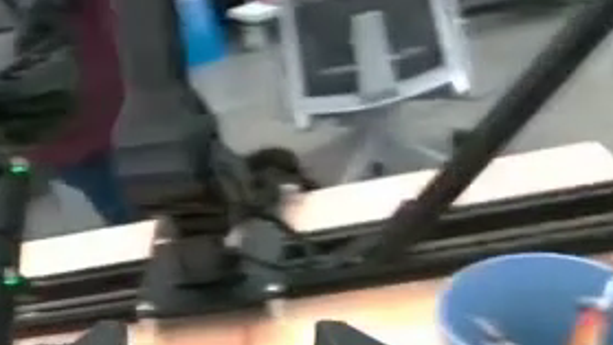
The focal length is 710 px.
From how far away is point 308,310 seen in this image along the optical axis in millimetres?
573

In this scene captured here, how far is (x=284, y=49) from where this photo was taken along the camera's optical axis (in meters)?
2.274

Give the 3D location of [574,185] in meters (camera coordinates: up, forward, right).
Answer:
(-0.013, 0.643, 0.215)

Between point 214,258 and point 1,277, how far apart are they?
27.9cm

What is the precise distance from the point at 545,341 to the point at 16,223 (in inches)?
10.72

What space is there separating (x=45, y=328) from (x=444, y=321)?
1.251ft

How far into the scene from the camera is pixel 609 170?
0.688 meters

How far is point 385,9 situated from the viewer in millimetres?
2266

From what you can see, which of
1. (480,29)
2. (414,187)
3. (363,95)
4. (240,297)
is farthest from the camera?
(480,29)

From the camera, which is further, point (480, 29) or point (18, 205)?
point (480, 29)

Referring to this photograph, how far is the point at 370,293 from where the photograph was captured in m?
0.581

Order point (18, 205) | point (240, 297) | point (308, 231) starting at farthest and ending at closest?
point (308, 231)
point (240, 297)
point (18, 205)

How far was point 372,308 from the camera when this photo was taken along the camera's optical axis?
0.562 metres

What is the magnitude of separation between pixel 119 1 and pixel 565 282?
0.335m

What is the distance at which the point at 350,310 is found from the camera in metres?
0.563

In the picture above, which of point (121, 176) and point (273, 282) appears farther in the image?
point (273, 282)

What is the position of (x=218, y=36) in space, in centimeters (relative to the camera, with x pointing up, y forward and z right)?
(77.4, 412.4, -51.6)

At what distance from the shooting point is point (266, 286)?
0.572m

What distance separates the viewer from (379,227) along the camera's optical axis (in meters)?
0.605

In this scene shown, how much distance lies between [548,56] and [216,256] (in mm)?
274

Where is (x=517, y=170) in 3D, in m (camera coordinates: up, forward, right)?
(0.000, 0.722, 0.191)

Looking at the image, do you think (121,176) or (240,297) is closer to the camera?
(121,176)

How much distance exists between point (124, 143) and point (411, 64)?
187.6cm
